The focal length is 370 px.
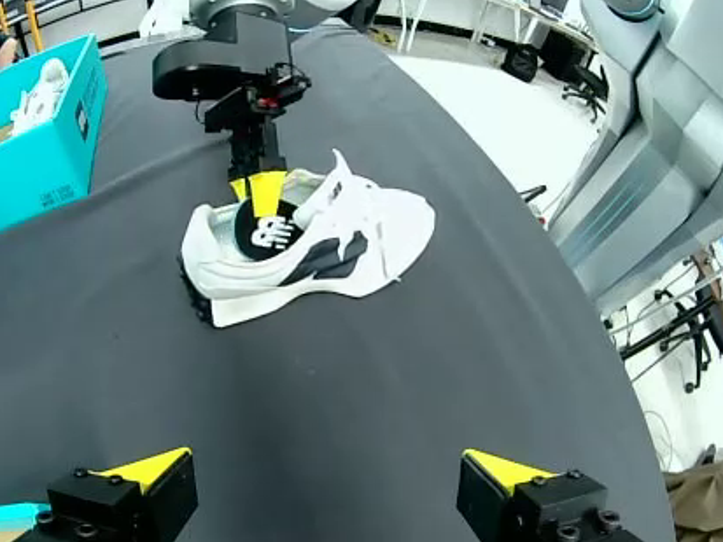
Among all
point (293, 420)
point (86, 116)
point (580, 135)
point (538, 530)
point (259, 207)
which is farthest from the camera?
point (580, 135)

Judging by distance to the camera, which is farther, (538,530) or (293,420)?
(293,420)

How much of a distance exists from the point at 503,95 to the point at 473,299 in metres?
2.97

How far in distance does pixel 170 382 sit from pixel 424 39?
3859 mm

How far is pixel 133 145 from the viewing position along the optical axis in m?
0.48

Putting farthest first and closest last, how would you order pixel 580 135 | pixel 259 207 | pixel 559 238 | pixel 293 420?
pixel 580 135 > pixel 559 238 > pixel 293 420 > pixel 259 207

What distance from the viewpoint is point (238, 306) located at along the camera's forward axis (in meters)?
0.35

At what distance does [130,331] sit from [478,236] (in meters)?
0.46

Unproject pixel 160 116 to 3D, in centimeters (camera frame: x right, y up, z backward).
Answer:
(-33.3, 27.7, -52.7)

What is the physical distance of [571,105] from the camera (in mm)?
3258

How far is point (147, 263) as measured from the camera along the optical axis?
37.2 centimetres

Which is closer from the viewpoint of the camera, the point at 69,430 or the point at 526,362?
the point at 69,430

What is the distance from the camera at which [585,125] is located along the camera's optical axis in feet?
10.02

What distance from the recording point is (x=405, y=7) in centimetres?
284.4

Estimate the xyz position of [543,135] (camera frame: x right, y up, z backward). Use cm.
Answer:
(141.3, 108.0, -248.9)

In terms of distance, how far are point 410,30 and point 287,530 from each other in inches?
149.49

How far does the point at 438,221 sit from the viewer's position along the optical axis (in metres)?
0.50

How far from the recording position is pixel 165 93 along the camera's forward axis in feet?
0.78

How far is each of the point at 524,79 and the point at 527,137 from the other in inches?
53.04

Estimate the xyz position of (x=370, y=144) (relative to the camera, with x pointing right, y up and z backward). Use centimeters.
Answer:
(1.6, 20.5, -57.2)

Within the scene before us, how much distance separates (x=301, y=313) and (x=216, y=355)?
0.324 feet

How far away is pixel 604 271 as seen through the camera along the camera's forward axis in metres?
0.75

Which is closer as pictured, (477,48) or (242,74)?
(242,74)
